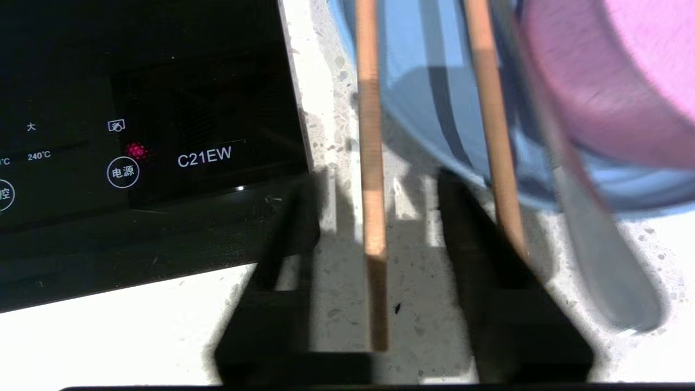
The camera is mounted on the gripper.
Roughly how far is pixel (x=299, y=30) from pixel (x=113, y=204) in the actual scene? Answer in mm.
107 millimeters

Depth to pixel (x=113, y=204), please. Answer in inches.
5.4 inches

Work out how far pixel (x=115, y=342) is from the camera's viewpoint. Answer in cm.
14.2 centimeters

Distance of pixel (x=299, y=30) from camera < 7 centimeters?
nope

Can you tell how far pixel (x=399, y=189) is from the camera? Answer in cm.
14.9 centimeters

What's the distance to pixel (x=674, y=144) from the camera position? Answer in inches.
5.1 inches

